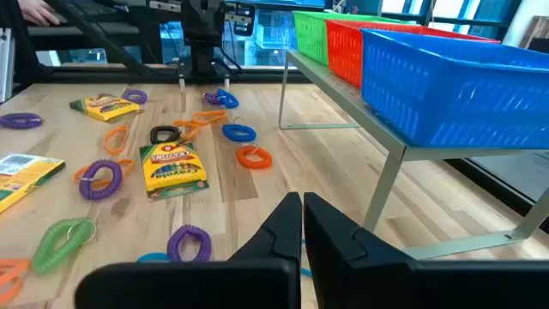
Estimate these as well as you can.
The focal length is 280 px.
Relative to the green coil at (48, 257), the blue basket at (456, 91) is, in the camera's directions, 302mm to the right, 126mm up and 92mm back.
Horizontally, the red basket at (344, 33) falls on this side of the gripper in the photo: right
Vertical direction in the photo, the red basket at (344, 33) to the green coil: down.
Pushing the red basket at (344, 33) to the blue basket at (456, 91) moves it, in depth from the camera, closer
